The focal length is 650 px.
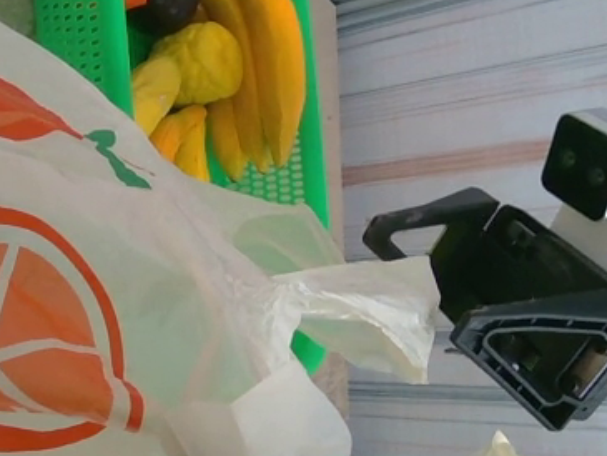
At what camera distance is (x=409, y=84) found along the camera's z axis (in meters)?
0.92

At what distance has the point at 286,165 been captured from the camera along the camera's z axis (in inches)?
22.23

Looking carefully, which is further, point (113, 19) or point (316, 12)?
point (316, 12)

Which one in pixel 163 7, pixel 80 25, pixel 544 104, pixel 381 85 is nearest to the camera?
pixel 80 25

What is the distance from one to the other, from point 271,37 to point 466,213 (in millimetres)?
234

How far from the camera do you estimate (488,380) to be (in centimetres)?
82.8

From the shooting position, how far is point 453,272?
0.35 m

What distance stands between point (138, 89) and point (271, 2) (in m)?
0.13

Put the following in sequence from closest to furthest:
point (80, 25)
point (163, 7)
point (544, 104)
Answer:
1. point (80, 25)
2. point (163, 7)
3. point (544, 104)

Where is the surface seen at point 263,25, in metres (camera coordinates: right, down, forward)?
(-0.031, -0.154, 0.494)

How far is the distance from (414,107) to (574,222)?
592 millimetres

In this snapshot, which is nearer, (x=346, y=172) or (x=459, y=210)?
(x=459, y=210)

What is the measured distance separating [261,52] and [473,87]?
18.10 inches

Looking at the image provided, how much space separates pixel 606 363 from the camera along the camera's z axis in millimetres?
297

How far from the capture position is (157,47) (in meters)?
0.48

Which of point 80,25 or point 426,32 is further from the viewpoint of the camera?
point 426,32

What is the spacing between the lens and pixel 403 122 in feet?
3.00

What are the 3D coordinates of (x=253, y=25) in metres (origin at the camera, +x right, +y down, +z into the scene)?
(-0.039, -0.156, 0.498)

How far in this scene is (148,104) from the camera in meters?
0.44

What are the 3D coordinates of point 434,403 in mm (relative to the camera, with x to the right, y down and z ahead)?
(166, 224, 851)

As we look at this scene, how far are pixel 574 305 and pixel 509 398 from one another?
569 mm

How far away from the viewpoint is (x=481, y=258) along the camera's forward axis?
0.35 m

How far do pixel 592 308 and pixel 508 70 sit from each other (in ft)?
2.08
